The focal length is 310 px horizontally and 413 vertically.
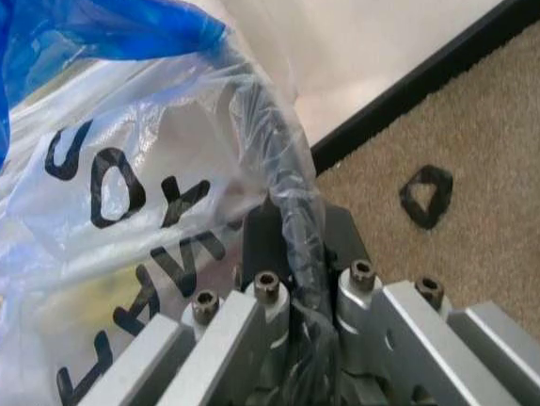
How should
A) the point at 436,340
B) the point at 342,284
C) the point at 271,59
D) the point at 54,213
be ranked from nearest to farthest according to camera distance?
the point at 436,340 < the point at 342,284 < the point at 54,213 < the point at 271,59

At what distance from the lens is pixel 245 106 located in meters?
0.102

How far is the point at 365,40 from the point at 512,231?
237mm

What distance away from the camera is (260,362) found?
82 mm

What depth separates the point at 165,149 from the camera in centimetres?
10.8

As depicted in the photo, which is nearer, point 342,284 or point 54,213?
point 342,284

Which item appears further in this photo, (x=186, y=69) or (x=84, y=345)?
(x=84, y=345)

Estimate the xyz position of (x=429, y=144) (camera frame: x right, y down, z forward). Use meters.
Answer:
(0.225, -0.062, 0.440)

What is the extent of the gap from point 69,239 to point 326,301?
0.101 m

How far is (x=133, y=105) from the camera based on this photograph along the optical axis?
10.3cm

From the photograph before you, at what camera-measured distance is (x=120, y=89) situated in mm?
103

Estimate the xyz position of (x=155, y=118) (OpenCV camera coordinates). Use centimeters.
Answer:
(-4.0, -2.2, 10.4)

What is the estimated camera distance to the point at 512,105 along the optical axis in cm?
39.3

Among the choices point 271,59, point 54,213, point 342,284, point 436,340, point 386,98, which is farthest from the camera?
point 386,98

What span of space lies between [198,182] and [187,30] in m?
0.040

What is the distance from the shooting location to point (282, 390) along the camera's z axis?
9.2 cm

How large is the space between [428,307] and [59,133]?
0.399ft

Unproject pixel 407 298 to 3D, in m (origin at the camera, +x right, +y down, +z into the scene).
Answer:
(0.035, 0.018, 0.078)

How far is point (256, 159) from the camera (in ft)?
0.357

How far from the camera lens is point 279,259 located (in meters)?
0.098

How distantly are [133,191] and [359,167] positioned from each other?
0.430 meters

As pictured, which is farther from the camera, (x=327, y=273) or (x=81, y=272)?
(x=81, y=272)

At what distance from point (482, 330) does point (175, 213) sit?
99 millimetres
